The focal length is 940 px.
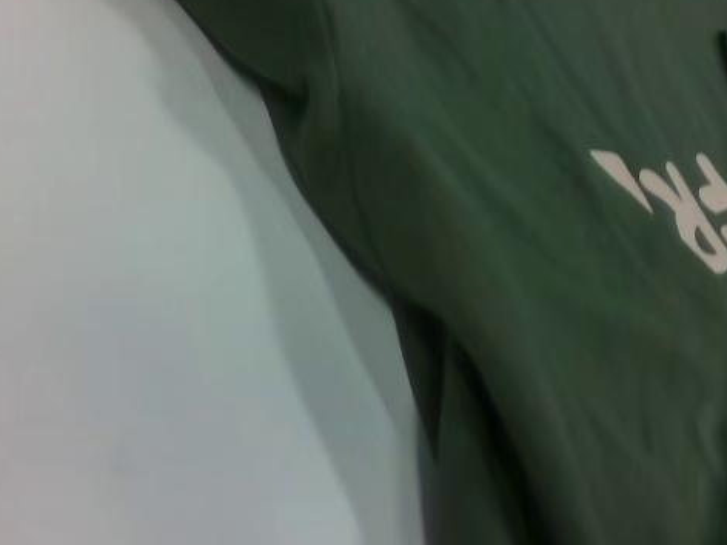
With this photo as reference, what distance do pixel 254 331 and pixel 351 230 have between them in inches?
1.60

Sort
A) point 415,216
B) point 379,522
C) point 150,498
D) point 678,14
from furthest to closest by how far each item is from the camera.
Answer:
point 678,14 → point 415,216 → point 379,522 → point 150,498

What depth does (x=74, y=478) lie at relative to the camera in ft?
0.563

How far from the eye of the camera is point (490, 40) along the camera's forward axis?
1.158 feet

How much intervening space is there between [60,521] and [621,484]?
0.489 ft

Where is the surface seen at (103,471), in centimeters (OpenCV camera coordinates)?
(-4.8, 3.7, 17.6)

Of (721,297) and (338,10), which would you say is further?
(721,297)

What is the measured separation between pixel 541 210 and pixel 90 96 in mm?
153

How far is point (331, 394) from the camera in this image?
0.219 m

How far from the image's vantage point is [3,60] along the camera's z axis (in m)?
0.213

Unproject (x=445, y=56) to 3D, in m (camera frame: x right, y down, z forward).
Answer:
(0.029, -0.075, 0.326)

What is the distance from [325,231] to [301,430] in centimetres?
6.0

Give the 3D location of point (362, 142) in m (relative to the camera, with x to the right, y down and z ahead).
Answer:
(0.000, -0.033, 0.239)

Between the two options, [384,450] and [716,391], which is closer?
[384,450]

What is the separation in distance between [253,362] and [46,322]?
0.151 ft

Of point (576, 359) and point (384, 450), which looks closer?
point (384, 450)

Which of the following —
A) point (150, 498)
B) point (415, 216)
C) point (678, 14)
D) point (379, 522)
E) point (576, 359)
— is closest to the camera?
point (150, 498)

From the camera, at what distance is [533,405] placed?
0.219m

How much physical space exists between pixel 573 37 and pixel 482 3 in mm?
56

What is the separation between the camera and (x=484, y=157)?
0.307 metres

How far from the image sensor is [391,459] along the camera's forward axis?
0.720ft

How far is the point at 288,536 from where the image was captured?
19.2 cm

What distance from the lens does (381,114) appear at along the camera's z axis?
241mm
